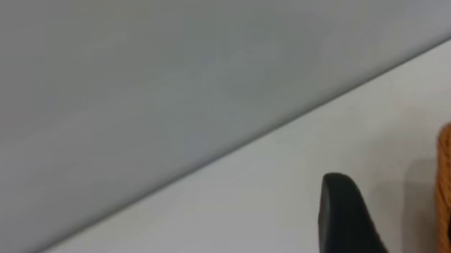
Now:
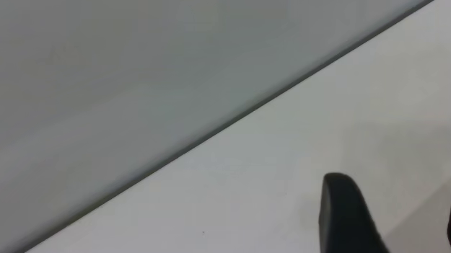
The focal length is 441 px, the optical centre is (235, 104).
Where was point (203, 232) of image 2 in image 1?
[210, 217]
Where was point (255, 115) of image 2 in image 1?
[256, 143]
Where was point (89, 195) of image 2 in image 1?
[138, 190]
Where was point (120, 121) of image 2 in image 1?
[159, 137]
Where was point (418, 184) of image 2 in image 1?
[370, 194]
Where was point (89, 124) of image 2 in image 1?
[139, 137]
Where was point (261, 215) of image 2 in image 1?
[252, 208]
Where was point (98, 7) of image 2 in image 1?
[146, 66]
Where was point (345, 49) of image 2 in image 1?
[329, 99]
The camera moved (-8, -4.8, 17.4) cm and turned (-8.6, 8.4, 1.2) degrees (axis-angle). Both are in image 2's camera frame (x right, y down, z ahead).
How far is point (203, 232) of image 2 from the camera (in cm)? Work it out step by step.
In image 1: (210, 217)
Lens distortion: small
With the camera's turn undone = (210, 217) rotated by (8.6, -8.4, -1.2) degrees = (147, 151)
Parallax in y = 151 - 232 = -81 px
Pixels from centre = 151 - 104 = 47 px
Depth = (focal length * move down - pixels from centre * move ahead) / parallax = (441 * (-4.8) - 47 * 17.4) / (-81) = (-2116.8 - 817.8) / (-81) = -2934.6 / (-81) = 36.2 cm
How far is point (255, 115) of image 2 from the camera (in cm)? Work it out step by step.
In image 1: (256, 143)
Lens distortion: small
With the camera's turn undone = (256, 143) rotated by (8.6, -8.4, -1.2) degrees = (191, 77)
Parallax in x = 191 - 255 = -64 px
Pixels from centre = 191 - 235 = -44 px
Depth = (focal length * move right - pixels from centre * move ahead) / parallax = (441 * (-8) - (-44) * 17.4) / (-64) = (-3528 - (-765.6)) / (-64) = -2762.4 / (-64) = 43.2 cm
